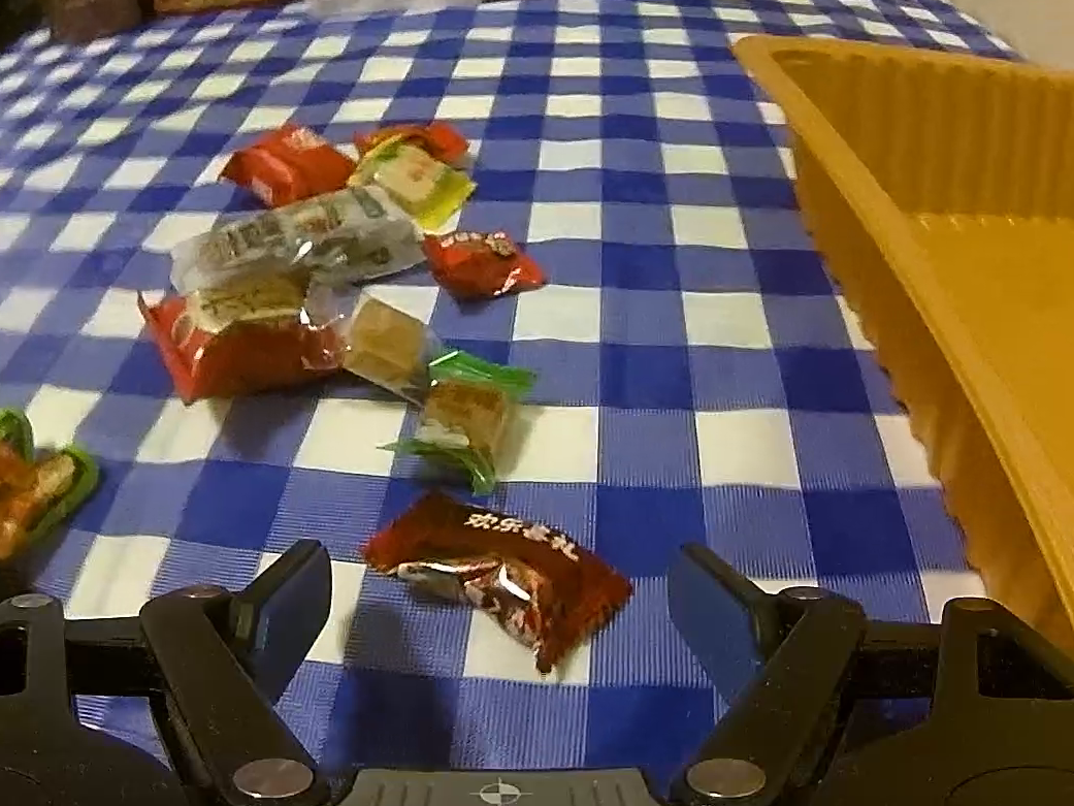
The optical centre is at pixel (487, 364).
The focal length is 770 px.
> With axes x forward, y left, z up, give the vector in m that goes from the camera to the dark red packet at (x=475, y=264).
(0.252, 0.007, 0.034)
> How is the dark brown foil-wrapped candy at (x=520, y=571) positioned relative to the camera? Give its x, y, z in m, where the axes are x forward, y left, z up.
(0.163, -0.005, -0.043)
